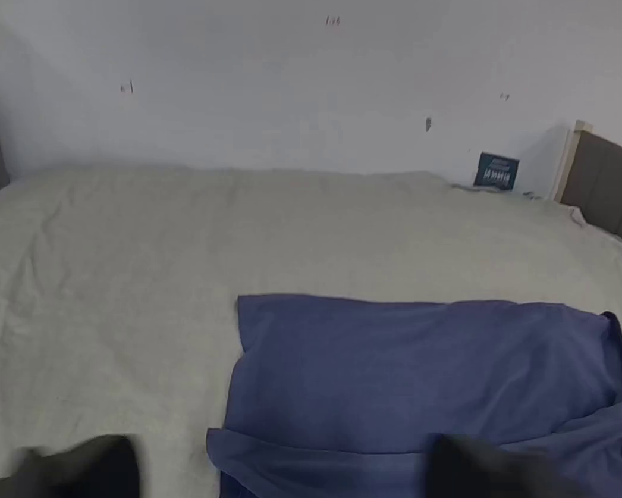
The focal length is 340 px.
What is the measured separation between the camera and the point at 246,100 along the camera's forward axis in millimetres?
974

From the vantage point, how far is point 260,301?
0.434m

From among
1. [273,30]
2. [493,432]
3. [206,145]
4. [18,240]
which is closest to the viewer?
[493,432]

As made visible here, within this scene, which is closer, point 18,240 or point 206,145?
point 18,240

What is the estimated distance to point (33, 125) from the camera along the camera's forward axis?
91.9 centimetres

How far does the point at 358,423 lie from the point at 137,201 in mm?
674

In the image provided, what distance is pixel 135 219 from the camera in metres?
0.628

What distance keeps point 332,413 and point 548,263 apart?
0.608 m

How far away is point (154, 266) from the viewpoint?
489 mm

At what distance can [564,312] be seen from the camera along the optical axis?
0.451 metres

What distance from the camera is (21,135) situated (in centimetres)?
92.8

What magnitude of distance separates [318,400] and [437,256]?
385mm

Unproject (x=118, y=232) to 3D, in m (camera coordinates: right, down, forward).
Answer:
(-0.367, -0.039, 0.577)

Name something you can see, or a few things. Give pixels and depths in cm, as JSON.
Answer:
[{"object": "shirt", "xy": [421, 419], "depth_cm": 30.7}]

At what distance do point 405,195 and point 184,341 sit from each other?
70.1 cm

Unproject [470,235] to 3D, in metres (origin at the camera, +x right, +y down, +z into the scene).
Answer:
(0.351, -0.034, 0.693)

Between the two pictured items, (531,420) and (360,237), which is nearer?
(531,420)

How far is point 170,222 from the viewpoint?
24.67 inches
